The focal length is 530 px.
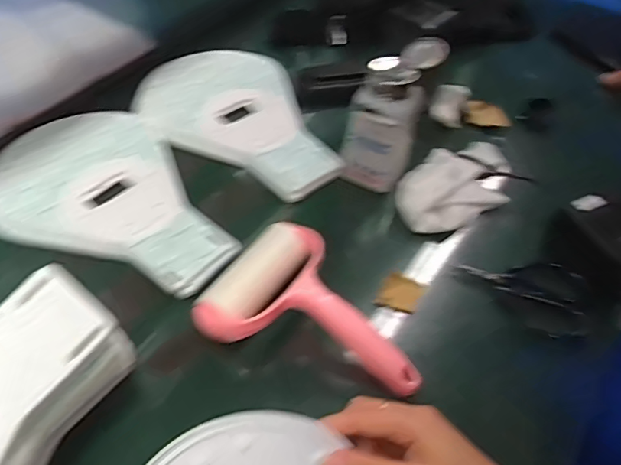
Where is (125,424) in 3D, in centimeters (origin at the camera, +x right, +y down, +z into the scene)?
(-15.6, 16.3, 44.7)

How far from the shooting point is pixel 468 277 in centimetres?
48.4

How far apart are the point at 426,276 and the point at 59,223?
403 millimetres

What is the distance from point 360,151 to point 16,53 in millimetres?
483

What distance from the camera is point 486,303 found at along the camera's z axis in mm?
475

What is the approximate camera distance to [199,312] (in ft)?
1.356

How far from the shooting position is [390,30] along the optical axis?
551 mm

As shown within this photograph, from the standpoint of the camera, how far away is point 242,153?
0.558m

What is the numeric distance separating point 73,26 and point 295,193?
0.424 meters

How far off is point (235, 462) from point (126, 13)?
24.86 inches

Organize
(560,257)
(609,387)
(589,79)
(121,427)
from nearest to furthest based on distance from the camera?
(121,427)
(560,257)
(609,387)
(589,79)

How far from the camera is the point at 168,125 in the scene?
0.586m

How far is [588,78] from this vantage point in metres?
0.716

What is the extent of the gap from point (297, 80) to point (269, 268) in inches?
12.24

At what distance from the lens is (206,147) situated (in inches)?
22.44

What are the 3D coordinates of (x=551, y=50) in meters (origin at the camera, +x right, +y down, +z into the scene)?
(0.349, -0.265, 0.766)

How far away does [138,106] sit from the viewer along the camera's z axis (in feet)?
1.981

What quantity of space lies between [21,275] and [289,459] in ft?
2.010

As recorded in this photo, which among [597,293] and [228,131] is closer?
[597,293]

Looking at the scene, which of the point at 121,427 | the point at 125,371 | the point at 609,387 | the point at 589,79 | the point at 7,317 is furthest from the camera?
the point at 589,79

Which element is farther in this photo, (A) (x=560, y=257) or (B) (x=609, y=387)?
(B) (x=609, y=387)

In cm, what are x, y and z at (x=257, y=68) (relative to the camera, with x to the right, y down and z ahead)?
(-6.5, -20.0, 64.2)
